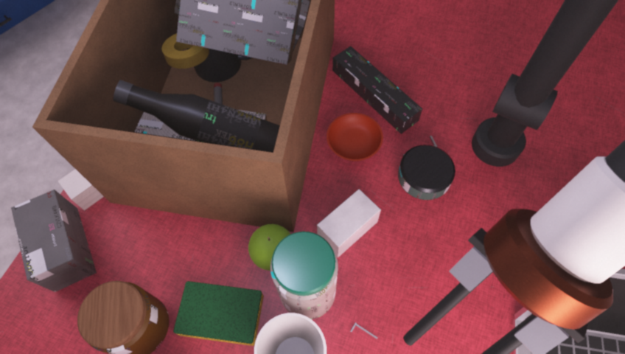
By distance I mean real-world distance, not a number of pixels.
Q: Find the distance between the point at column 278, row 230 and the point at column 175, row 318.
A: Best guess: 19.3 cm.
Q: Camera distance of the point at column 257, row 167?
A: About 52.7 cm.
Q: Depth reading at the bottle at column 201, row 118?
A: The depth is 60.8 cm.
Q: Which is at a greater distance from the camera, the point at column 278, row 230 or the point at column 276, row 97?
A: The point at column 276, row 97, I'd say.
